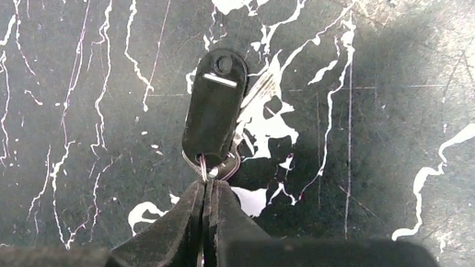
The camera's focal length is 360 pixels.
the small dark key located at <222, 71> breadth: 2.0 cm
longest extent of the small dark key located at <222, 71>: 4.3 cm
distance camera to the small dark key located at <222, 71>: 14.2 cm
